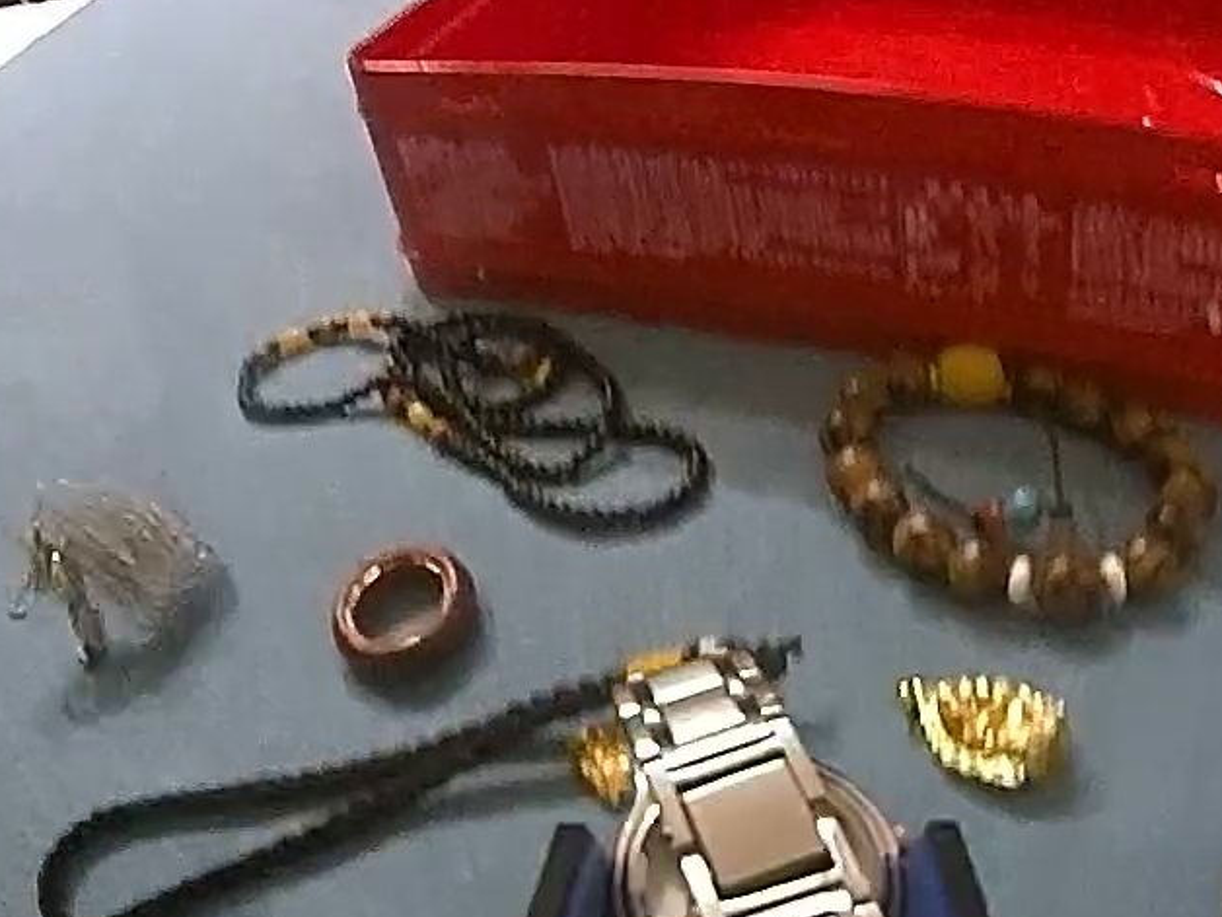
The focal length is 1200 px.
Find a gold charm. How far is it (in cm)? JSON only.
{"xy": [983, 733], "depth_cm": 19.2}
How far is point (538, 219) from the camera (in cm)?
26.7
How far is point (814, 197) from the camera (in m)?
0.238
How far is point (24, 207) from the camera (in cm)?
37.8
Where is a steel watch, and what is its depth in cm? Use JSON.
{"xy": [755, 855], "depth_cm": 11.2}
